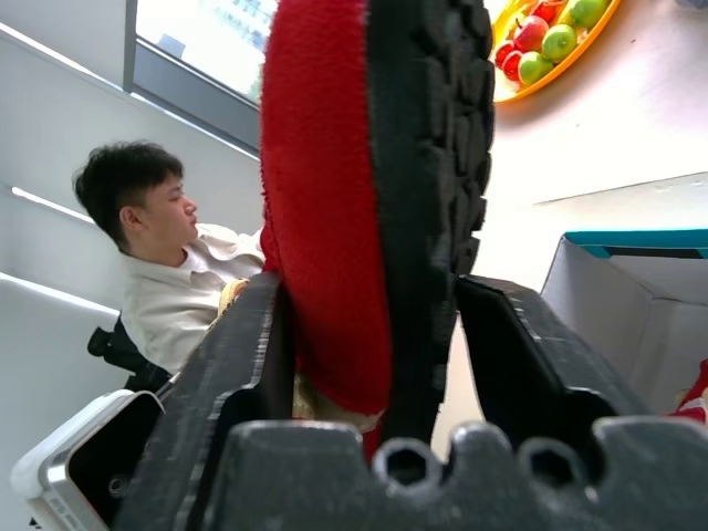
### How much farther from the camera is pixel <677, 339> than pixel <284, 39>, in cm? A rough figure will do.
Around 18 centimeters deeper.

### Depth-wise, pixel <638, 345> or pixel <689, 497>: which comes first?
Pixel <689, 497> is closest.

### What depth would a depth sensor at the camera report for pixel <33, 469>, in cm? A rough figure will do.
Estimated at 14 centimeters.

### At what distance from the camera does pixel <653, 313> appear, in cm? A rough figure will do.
27 centimeters, roughly.

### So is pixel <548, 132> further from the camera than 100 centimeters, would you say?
no

